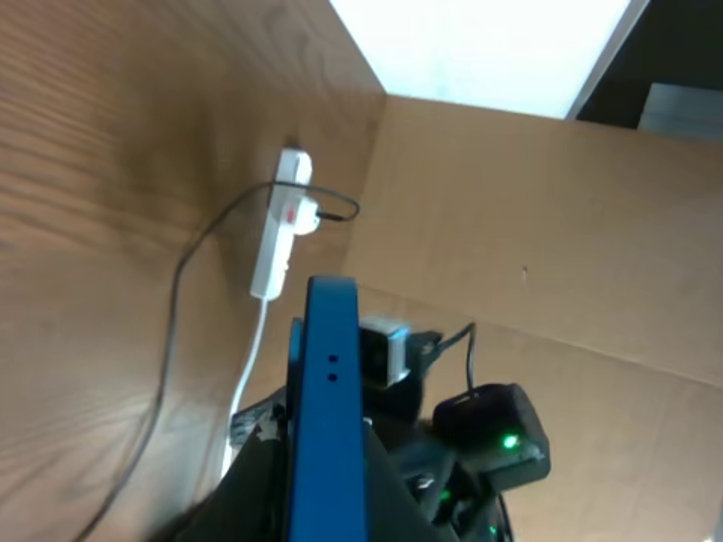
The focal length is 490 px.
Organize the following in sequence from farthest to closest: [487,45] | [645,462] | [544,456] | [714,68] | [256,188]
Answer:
[645,462]
[714,68]
[487,45]
[256,188]
[544,456]

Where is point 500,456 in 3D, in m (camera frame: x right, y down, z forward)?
(0.099, 0.133, 0.360)

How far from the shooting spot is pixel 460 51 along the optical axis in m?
0.743

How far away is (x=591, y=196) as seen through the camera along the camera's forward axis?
926 millimetres

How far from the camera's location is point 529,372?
96.2cm

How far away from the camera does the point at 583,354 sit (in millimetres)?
933

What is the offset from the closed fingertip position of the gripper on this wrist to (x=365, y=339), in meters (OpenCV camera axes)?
(0.011, 0.013, 0.245)

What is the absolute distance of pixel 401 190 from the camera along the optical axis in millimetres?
1030

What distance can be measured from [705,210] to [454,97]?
18.65 inches

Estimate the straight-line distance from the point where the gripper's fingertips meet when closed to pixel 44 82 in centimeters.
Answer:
31.5

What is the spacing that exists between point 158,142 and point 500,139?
0.728 metres

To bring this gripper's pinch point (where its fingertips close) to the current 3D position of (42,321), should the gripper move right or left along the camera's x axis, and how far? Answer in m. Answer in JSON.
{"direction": "left", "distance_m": 0.224}

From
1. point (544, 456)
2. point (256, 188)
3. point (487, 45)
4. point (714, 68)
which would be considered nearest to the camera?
point (544, 456)

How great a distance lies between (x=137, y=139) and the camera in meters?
0.383

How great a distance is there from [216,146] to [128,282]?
0.555 feet

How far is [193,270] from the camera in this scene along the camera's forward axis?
51.6 centimetres

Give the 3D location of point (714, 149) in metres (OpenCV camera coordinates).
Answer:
(0.591, -0.204, 0.870)

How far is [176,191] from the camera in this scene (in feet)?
1.482

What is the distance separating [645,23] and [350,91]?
0.432m

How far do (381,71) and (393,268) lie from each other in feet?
1.271

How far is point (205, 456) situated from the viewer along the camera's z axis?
0.661 meters

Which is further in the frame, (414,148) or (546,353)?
(414,148)

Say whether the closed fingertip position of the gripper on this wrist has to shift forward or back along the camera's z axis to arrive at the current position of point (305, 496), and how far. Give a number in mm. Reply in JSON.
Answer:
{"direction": "back", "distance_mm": 29}

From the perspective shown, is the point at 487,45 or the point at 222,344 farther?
the point at 487,45

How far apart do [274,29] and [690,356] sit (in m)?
0.853

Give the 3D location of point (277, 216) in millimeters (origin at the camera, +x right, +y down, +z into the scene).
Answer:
(-111, -72, 638)
